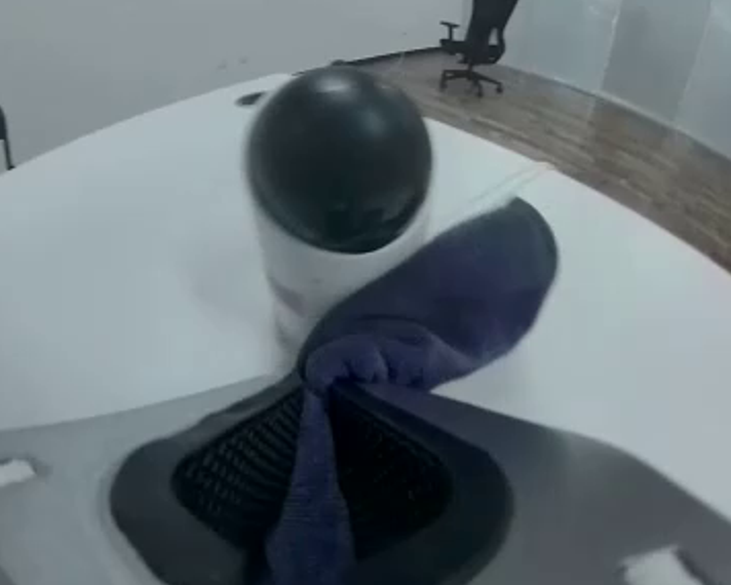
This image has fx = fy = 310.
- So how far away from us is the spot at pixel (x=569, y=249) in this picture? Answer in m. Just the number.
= 0.195
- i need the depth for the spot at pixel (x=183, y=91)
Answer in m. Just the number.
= 1.894
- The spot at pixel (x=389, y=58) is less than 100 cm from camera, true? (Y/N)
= N.
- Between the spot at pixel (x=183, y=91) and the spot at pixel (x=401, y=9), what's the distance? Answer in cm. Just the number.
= 270.3
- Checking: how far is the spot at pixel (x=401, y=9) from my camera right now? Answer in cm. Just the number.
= 270.3
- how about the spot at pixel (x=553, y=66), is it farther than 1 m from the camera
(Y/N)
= Y.
